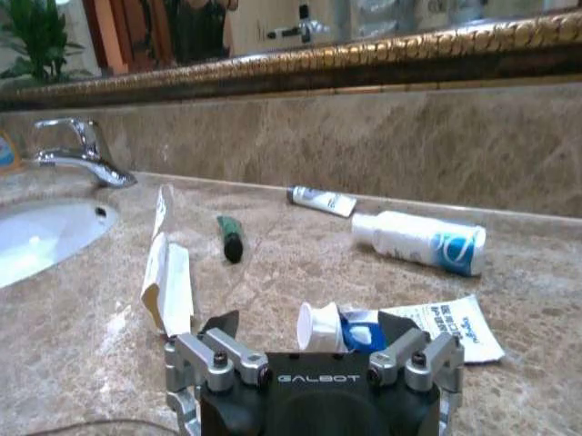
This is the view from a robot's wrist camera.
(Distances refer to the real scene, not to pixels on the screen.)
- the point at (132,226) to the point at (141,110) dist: 28.2 cm.
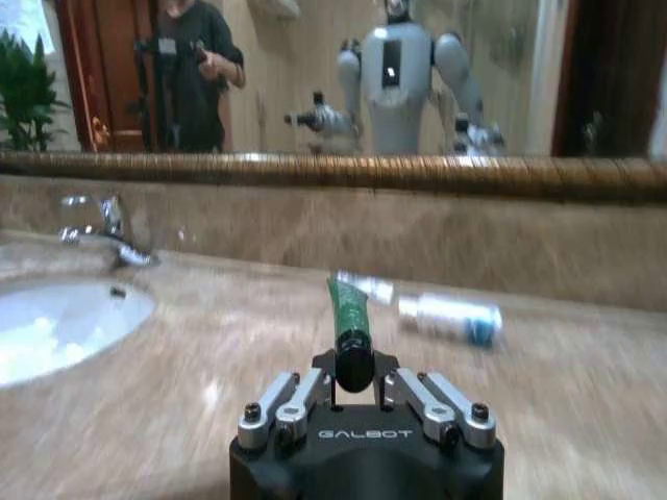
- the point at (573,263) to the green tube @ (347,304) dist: 47.1 cm.
